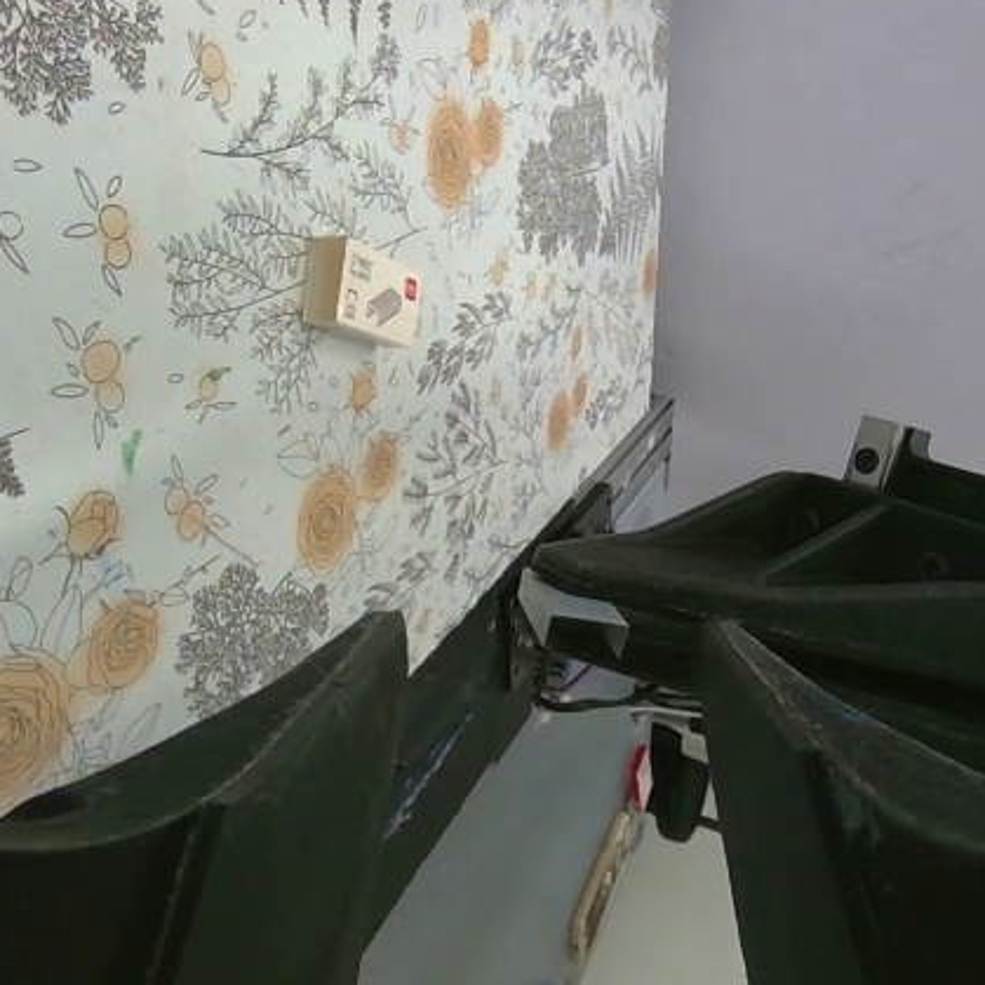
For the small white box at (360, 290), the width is 3 centimeters.
